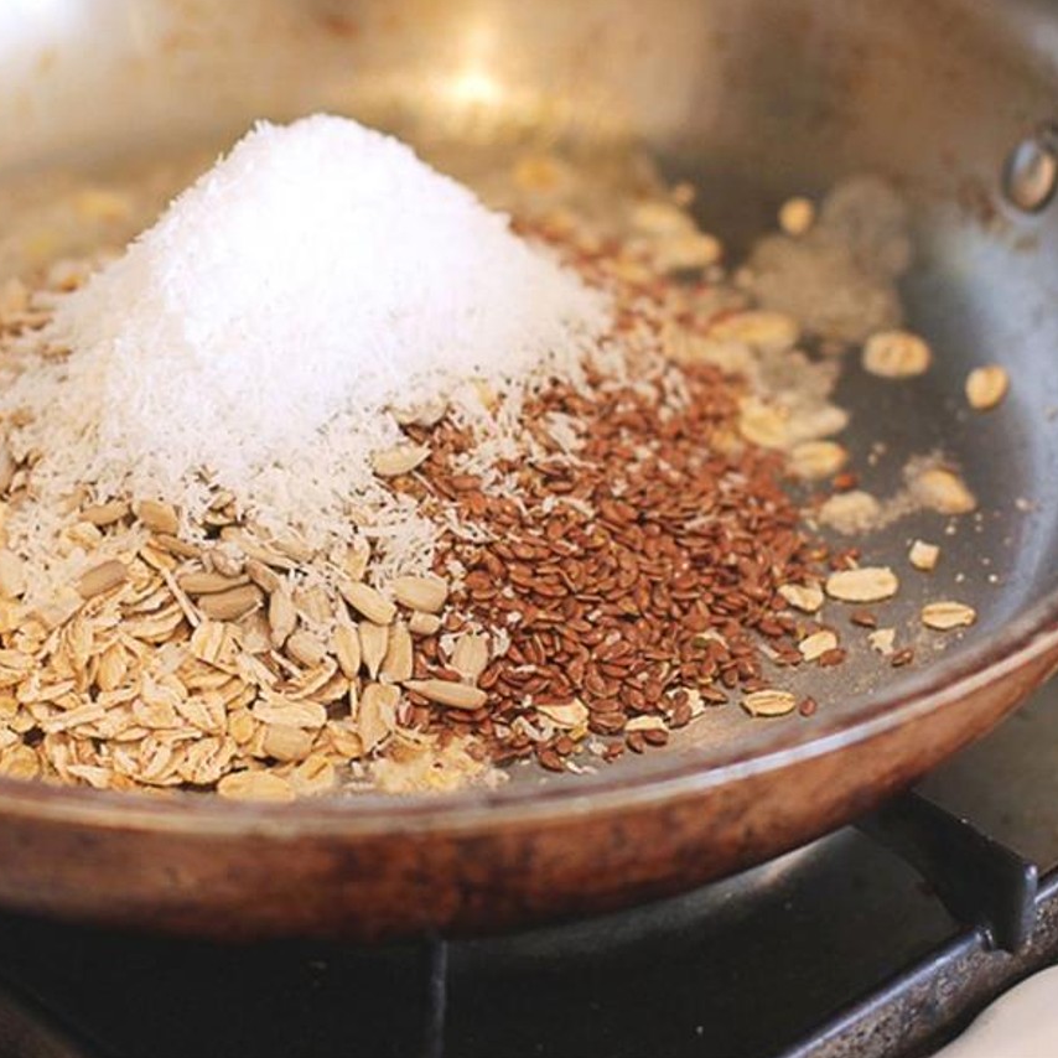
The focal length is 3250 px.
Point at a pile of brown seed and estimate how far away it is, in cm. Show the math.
Pixel: (616, 574)
Edges: (445, 731), (762, 449)
Apparent size = √((762 - 445)² + (731 - 449)²) = 424 px
Actual size ≈ 6.1 cm
Distance from the camera = focal length · actual size / apparent size = 3250 · 6.1 / 424 = 46.8 cm
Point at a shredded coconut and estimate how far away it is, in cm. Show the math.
Pixel: (295, 335)
Edges: (13, 419), (551, 257)
Apparent size = √((551 - 13)² + (419 - 257)²) = 562 px
Actual size ≈ 8.4 cm
Distance from the camera = focal length · actual size / apparent size = 3250 · 8.4 / 562 = 48.6 cm
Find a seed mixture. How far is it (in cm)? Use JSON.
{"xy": [317, 496], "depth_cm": 46.6}
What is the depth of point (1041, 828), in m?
0.453
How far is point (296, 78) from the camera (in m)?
0.576
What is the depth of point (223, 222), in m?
0.484
